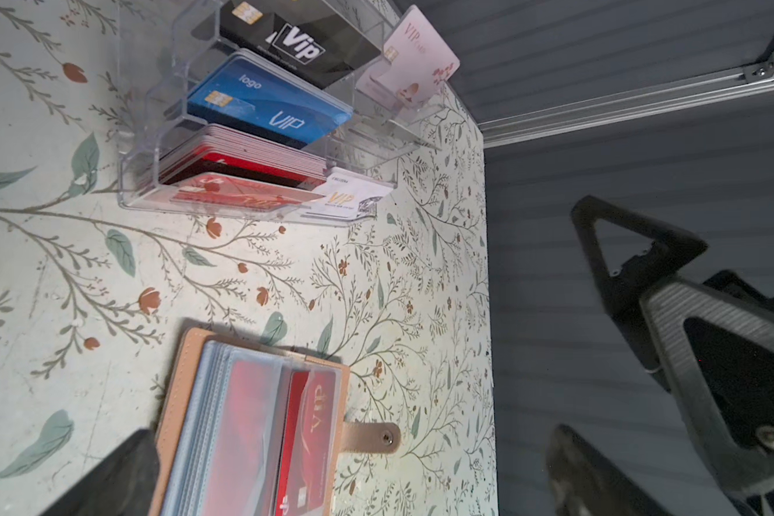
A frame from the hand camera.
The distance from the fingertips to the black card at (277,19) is 166 millimetres.
